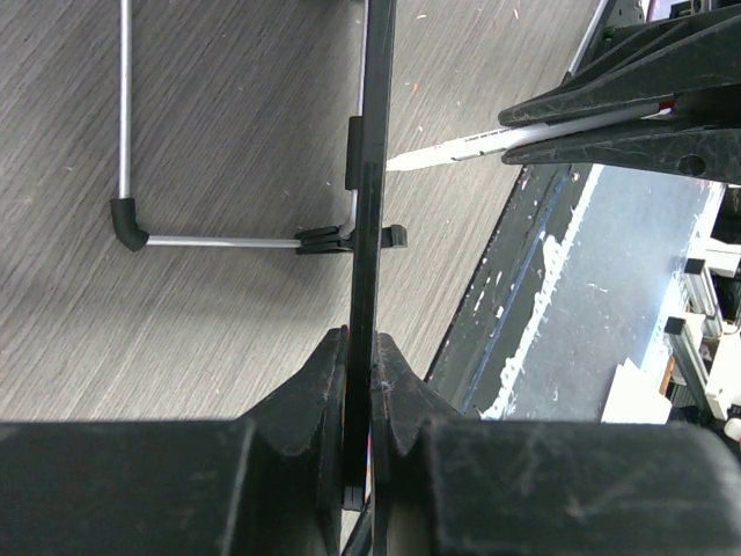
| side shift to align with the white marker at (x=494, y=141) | right by 6.2 cm |
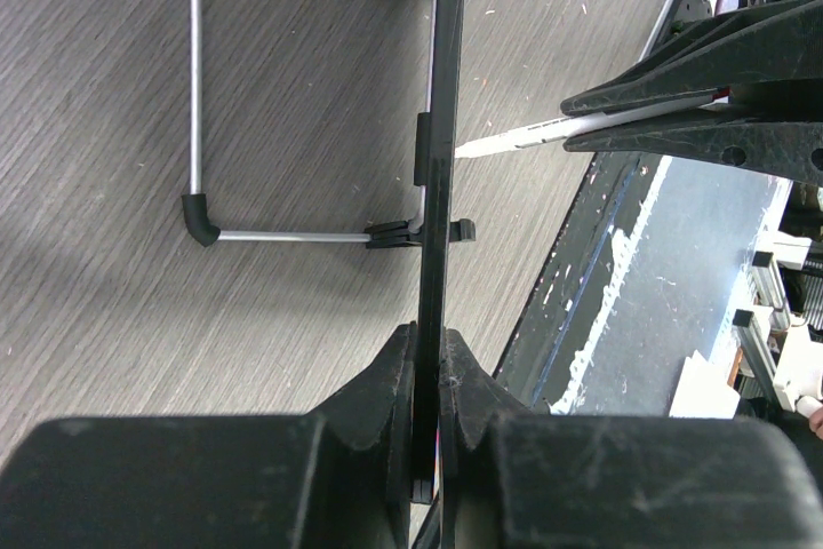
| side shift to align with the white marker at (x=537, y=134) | right by 5.3 cm |
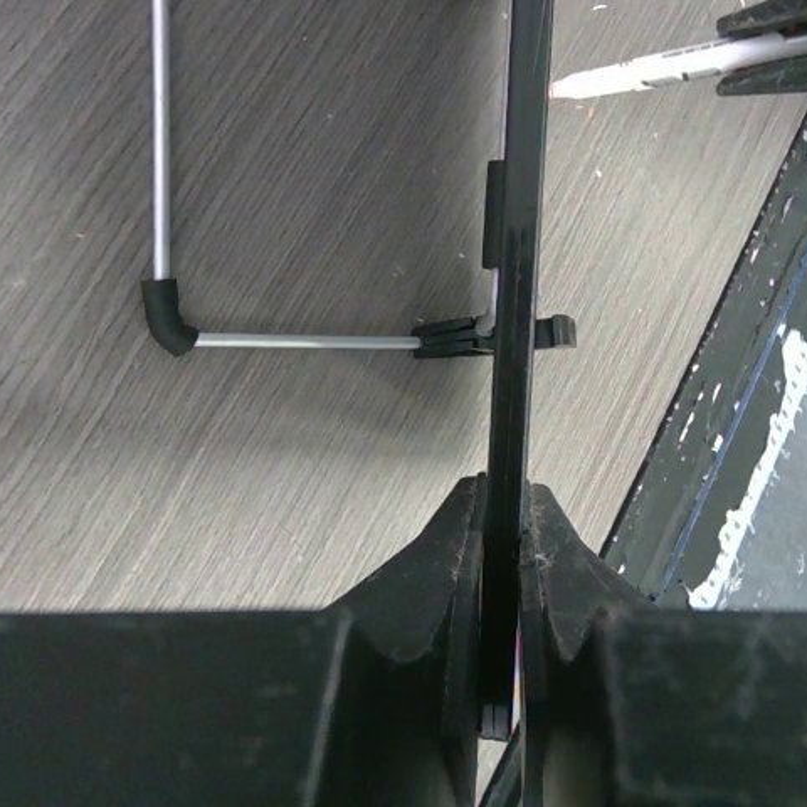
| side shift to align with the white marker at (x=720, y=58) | right by 6.9 cm |
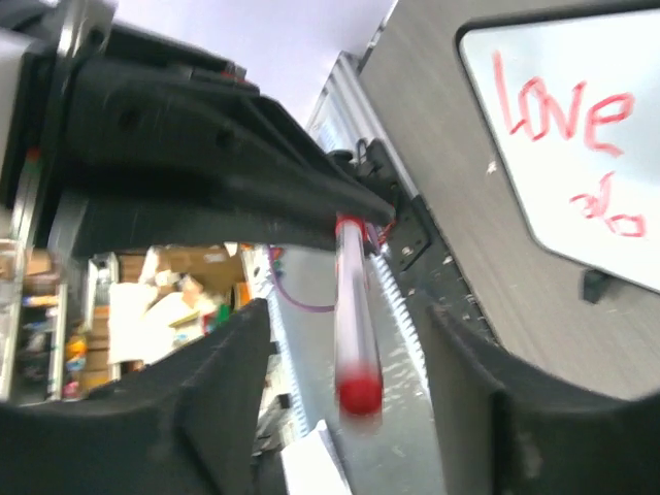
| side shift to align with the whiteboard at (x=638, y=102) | right by 14.4 cm |
